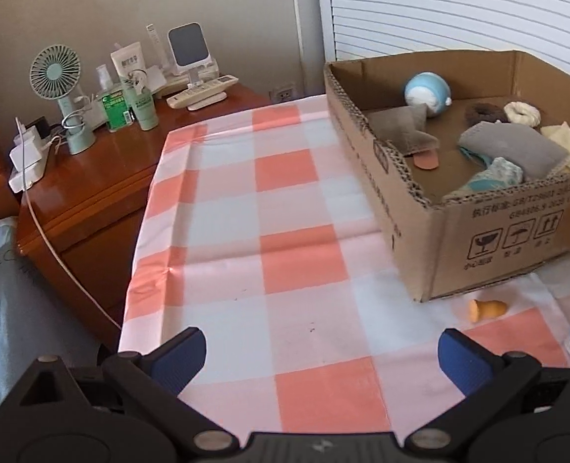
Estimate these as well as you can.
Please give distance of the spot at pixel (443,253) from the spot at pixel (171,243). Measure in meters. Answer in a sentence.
Measured in 3D, the distance from the spot at pixel (443,253) to the spot at pixel (171,243) is 0.200 m.

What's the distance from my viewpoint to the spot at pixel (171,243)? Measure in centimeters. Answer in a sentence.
Looking through the camera, the spot at pixel (171,243) is about 28.1 cm away.

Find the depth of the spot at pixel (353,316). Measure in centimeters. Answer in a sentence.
In this image, the depth of the spot at pixel (353,316) is roughly 21.6 cm.

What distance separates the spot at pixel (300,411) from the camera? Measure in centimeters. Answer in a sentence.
The spot at pixel (300,411) appears at a camera distance of 17.8 cm.

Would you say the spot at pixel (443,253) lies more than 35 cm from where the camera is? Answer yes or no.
no

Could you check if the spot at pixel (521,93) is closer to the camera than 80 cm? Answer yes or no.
yes

